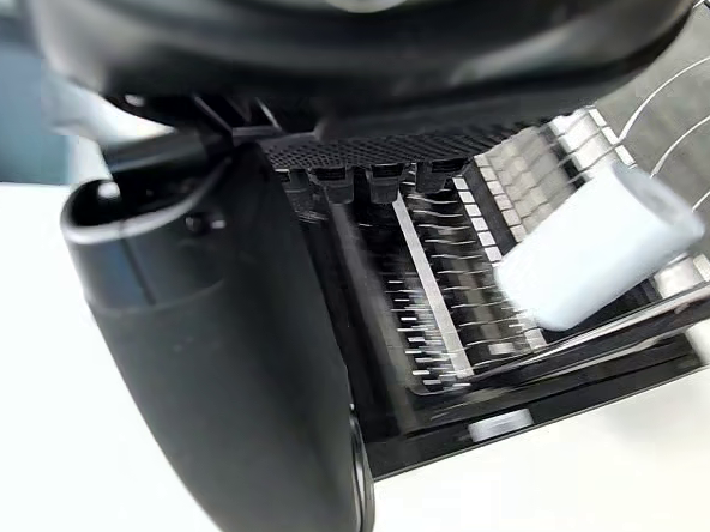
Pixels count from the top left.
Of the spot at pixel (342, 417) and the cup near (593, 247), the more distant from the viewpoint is the cup near (593, 247).
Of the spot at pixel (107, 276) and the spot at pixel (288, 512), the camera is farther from the spot at pixel (288, 512).
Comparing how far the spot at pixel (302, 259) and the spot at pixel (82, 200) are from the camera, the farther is the spot at pixel (302, 259).
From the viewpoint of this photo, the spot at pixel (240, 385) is 5.3 cm away.
